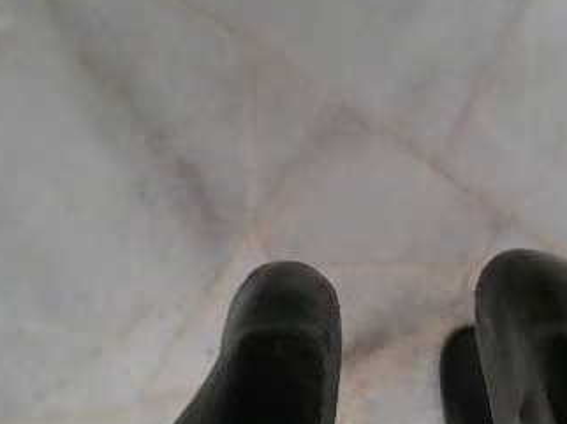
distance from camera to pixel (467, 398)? About 0.62 meters from the camera.
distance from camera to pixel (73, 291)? About 0.71 meters from the camera.
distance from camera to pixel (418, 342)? About 0.64 meters from the camera.
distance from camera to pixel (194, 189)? About 0.69 meters from the camera.
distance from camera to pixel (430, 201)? About 0.64 meters from the camera.
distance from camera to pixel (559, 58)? About 0.63 meters from the camera.
